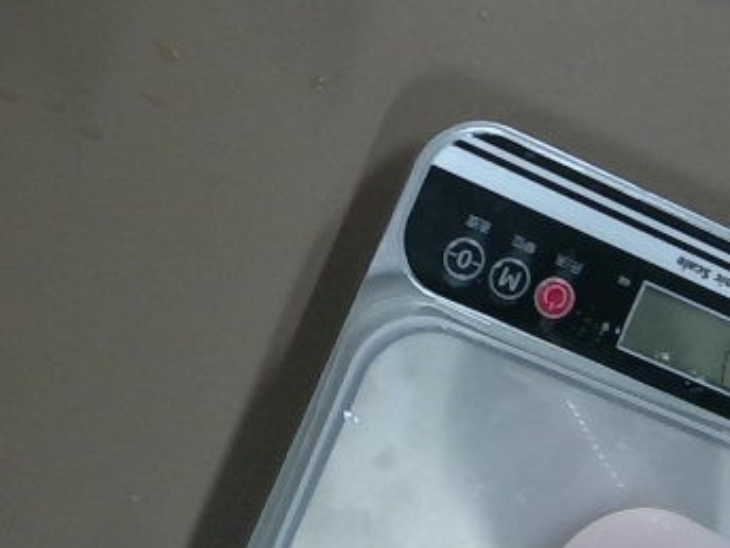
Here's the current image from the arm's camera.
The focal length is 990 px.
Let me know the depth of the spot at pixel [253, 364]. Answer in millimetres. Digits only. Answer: 297
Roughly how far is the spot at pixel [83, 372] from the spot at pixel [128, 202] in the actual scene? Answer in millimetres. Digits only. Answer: 51
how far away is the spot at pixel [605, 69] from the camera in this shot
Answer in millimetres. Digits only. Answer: 293
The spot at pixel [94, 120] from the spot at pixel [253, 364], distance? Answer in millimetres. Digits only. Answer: 84
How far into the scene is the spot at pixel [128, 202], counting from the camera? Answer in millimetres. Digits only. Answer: 283
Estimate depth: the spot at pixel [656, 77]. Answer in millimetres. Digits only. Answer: 296
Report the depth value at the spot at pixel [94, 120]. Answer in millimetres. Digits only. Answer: 277
